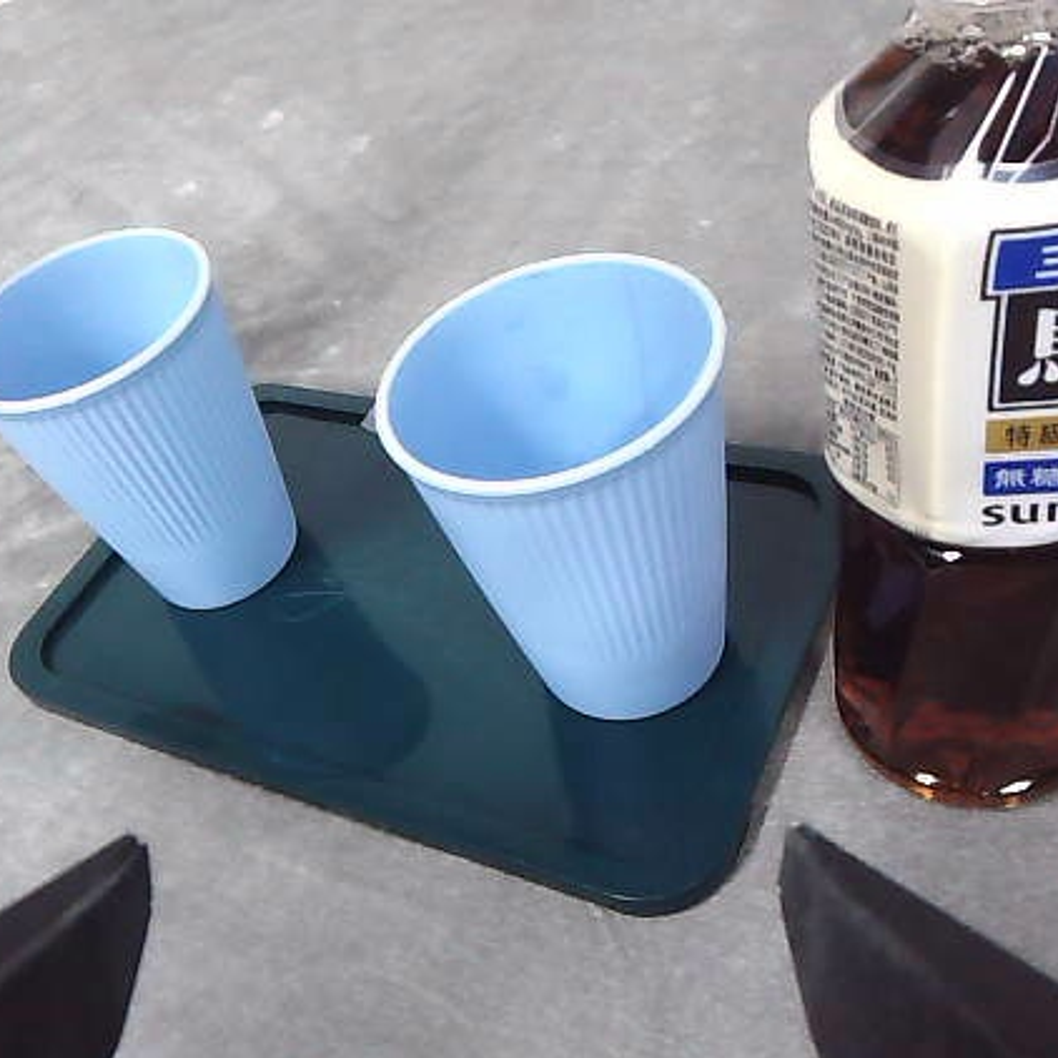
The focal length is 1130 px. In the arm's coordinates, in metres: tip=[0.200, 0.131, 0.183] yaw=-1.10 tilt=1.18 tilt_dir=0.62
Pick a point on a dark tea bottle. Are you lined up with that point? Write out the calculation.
Dark tea bottle: pixel (1009, 377)
Spot straight below the gripper: below the picture
Error right in the picture ~ 0.083 m
Error up in the picture ~ 0.088 m
Picture right, in the arm's axes = (cos(yaw), sin(yaw)) = (cos(-1.10), sin(-1.10)) = (0.454, -0.891)
Picture up, in the arm's axes = (-sin(yaw), cos(yaw)) = (0.891, 0.454)
Move = error right * picture right + error up * picture up = 0.083 * (0.454, -0.891) + 0.088 * (0.891, 0.454) = (0.116, -0.034) m
Goal = tip + move = (0.200, 0.131) + (0.116, -0.034) = (0.316, 0.097) m
Length of the move = sqrt(0.116**2 + (-0.034)**2) = 0.121 m
Lined up (within 0.02 m)? 0.121 >= 0.02, so no
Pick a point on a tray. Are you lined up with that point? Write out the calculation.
Tray: pixel (397, 728)
Spot straight below the gripper: below the picture
Error right in the picture ~ -0.072 m
Error up in the picture ~ 0.145 m
Picture right, in the arm's axes = (cos(yaw), sin(yaw)) = (cos(-1.10), sin(-1.10)) = (0.454, -0.891)
Picture up, in the arm's axes = (-sin(yaw), cos(yaw)) = (0.891, 0.454)
Move = error right * picture right + error up * picture up = -0.072 * (0.454, -0.891) + 0.145 * (0.891, 0.454) = (0.097, 0.130) m
Goal = tip + move = (0.200, 0.131) + (0.097, 0.130) = (0.297, 0.261) m
Length of the move = sqrt(0.097**2 + 0.130**2) = 0.162 m
Lined up (within 0.02 m)? 0.162 >= 0.02, so no
